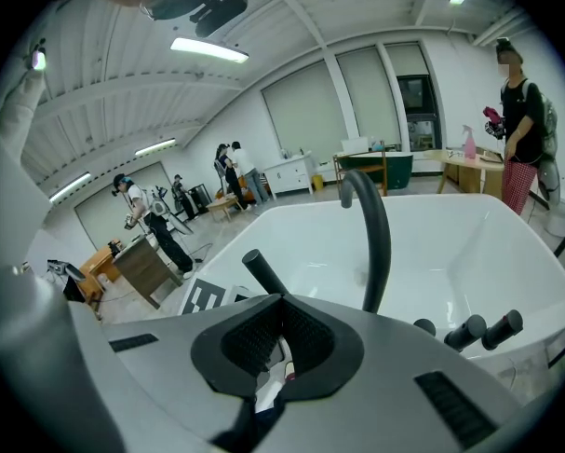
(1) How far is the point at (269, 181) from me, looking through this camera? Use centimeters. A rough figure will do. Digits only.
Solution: 298
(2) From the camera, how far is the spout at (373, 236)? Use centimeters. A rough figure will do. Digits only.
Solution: 12
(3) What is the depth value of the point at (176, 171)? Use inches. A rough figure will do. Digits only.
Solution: 167
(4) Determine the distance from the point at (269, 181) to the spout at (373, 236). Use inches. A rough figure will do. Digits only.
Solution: 120
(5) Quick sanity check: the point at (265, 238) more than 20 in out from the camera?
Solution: yes
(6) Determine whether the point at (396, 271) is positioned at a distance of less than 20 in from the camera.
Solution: no
